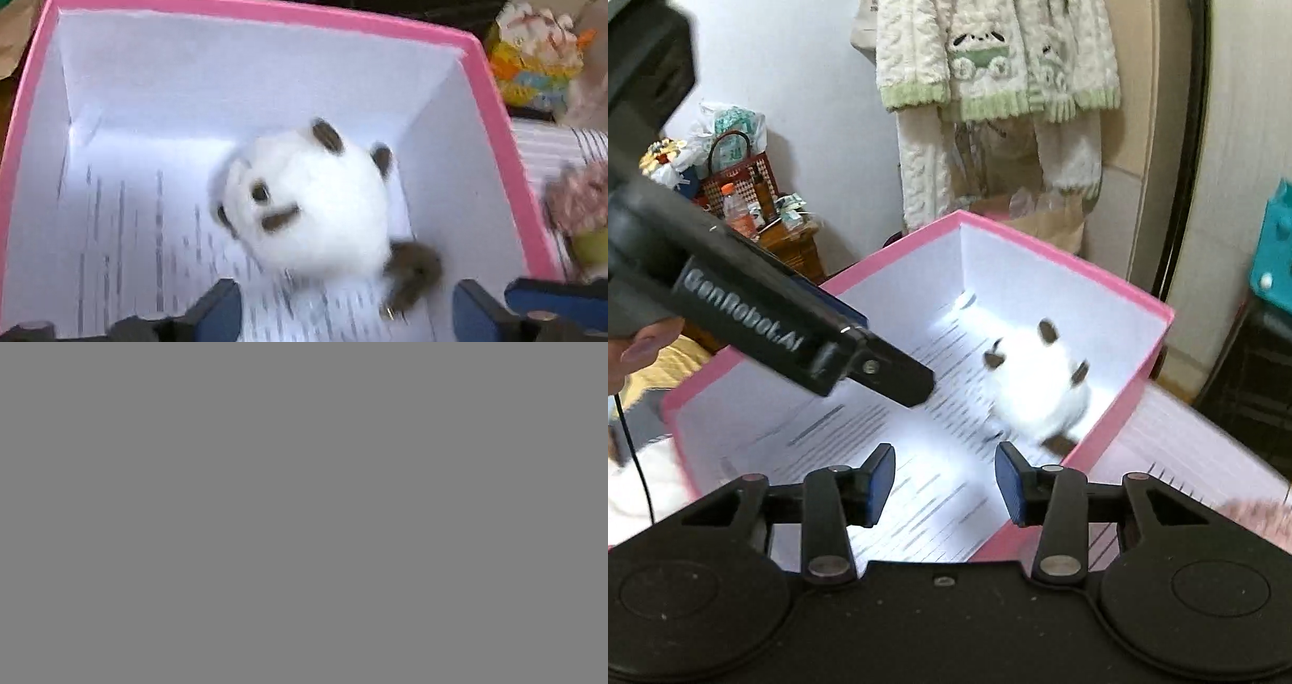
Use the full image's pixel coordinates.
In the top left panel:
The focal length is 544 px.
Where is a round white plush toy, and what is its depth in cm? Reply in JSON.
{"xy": [310, 210], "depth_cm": 23.2}
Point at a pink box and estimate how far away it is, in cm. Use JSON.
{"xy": [257, 9], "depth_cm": 22.4}
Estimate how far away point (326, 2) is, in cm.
83.3
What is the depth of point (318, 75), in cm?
26.2
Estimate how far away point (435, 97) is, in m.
0.283
